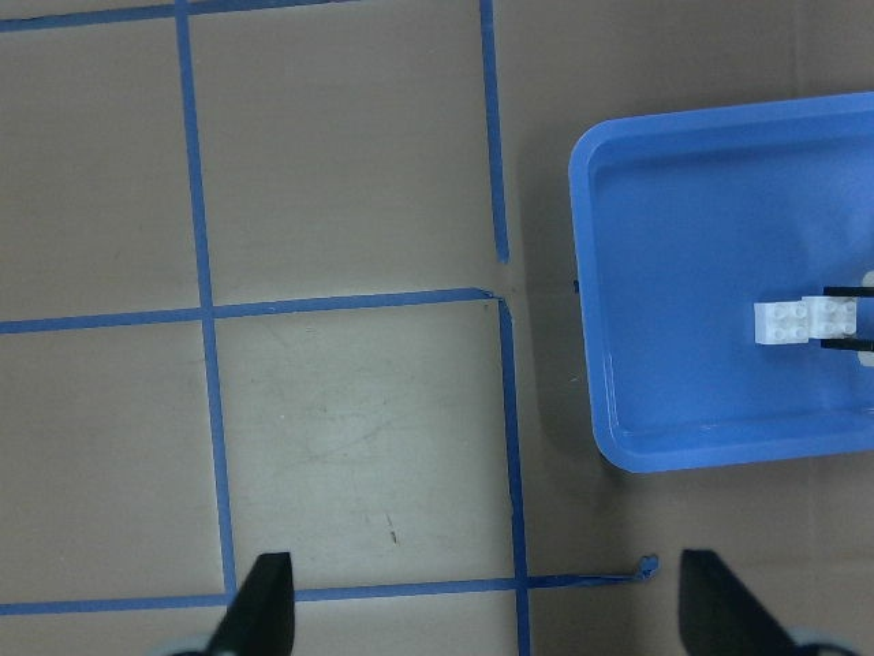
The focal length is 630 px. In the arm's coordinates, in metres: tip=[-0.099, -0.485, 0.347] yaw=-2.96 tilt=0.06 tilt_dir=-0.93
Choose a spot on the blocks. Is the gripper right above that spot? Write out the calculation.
Blocks: pixel (806, 320)
Spot straight below the gripper: (467, 377)
Error right in the image ≈ 0.257 m
Error up in the image ≈ 0.045 m
Image right, in the arm's axes = (cos(yaw), sin(yaw)) = (cos(-2.96), sin(-2.96)) = (-0.984, -0.181)
Image up, in the arm's axes = (-sin(yaw), cos(yaw)) = (0.181, -0.984)
Move = error right * image right + error up * image up = 0.257 * (-0.984, -0.181) + 0.045 * (0.181, -0.984) = (-0.245, -0.091) m
Target = tip + move = (-0.099, -0.485) + (-0.245, -0.091) = (-0.344, -0.576) m
Distance to move = sqrt((-0.245)^2 + (-0.091)^2) = 0.261 m
Lined up (within 0.02 m)? 0.261 >= 0.02, so no
